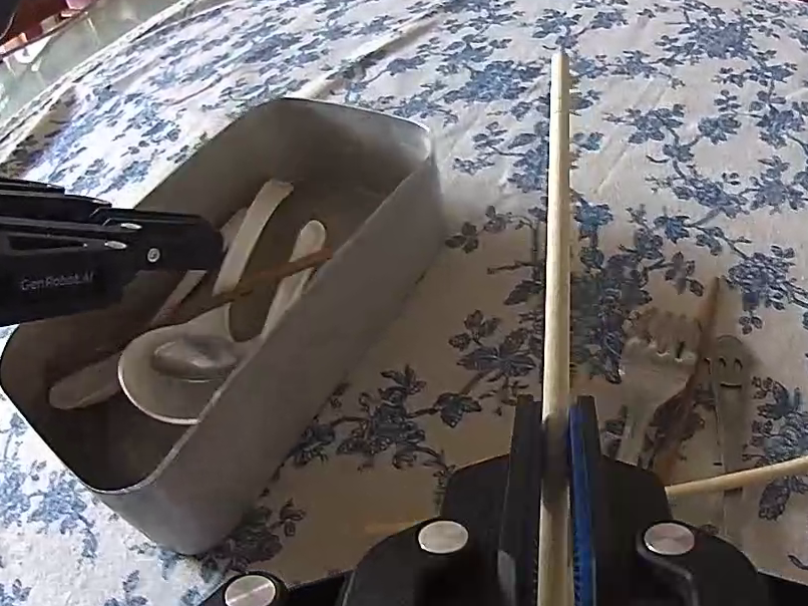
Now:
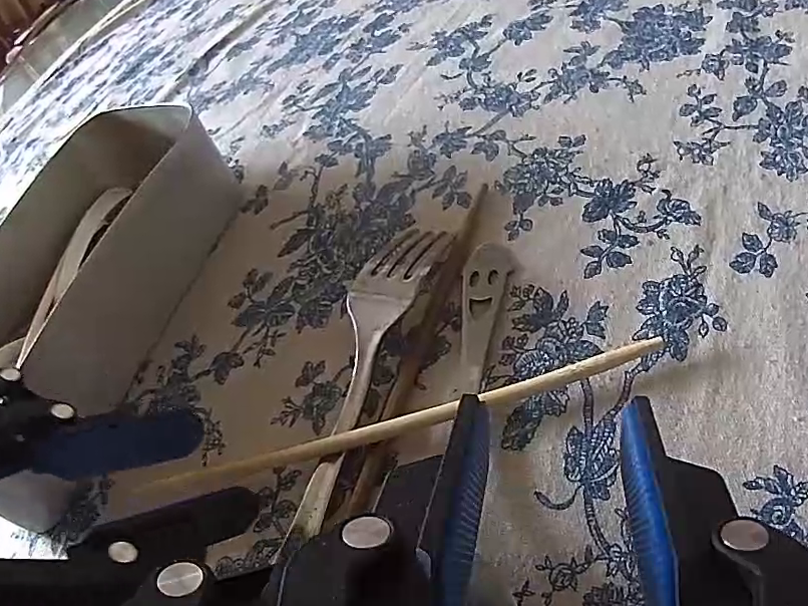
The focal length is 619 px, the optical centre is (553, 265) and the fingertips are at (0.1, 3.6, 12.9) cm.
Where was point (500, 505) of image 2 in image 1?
[757, 563]
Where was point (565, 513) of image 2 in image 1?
out of view
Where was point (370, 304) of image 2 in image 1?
[645, 377]
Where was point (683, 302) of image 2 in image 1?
out of view
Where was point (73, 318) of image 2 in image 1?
[295, 327]
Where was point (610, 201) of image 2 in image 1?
out of view
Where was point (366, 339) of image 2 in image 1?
[641, 408]
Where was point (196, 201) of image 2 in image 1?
[419, 227]
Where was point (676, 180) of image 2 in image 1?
out of view
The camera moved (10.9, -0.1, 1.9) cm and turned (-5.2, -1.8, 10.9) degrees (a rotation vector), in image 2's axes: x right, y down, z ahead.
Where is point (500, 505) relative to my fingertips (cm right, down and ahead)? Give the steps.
Same point in image 1: (757, 563)
Lens distortion: too large to triangulate
Depth by eye ≈ 17.1 cm
Right of the camera ≈ -1.6 cm
Down from the camera ≈ 7.0 cm
Offset = (right, down, depth) - fingertips = (-1.6, 7.0, 17.1) - (0.1, 3.6, 12.9) = (-1.7, 3.4, 4.2) cm
Would closing now pinch that exact spot? no
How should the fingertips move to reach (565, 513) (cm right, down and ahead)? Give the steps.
Same point in image 1: out of view, so can't triangulate
Depth by eye ≈ 16.7 cm
Right of the camera ≈ 0.3 cm
Down from the camera ≈ 7.1 cm
Offset = (right, down, depth) - fingertips = (0.3, 7.1, 16.7) - (0.1, 3.6, 12.9) = (0.2, 3.5, 3.8) cm
Would closing now pinch that exact spot? no
